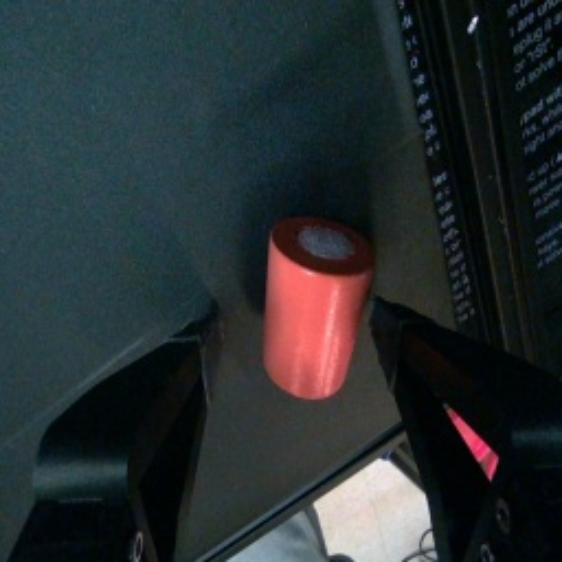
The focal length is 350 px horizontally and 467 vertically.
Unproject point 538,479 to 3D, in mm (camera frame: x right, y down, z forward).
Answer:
(53, 31, 70)

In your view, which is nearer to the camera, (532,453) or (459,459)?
(532,453)

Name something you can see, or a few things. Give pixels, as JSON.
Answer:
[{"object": "coral-red cylinder", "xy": [312, 304]}]

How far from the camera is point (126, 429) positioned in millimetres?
72

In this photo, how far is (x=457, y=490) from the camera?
0.101m

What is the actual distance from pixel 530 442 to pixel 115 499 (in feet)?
0.282

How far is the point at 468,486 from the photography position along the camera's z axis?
102 millimetres

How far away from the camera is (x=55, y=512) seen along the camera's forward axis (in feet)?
0.224

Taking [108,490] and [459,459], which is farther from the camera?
[459,459]

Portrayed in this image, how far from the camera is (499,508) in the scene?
0.077 metres

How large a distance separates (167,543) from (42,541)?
0.039 metres

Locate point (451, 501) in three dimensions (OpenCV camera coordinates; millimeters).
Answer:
(49, 49, 100)

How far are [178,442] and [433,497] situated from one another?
8.1 centimetres

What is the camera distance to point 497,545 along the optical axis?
0.256 ft

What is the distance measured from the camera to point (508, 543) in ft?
0.244

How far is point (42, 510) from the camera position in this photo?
0.069 meters

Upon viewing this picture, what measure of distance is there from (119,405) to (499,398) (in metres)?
0.086
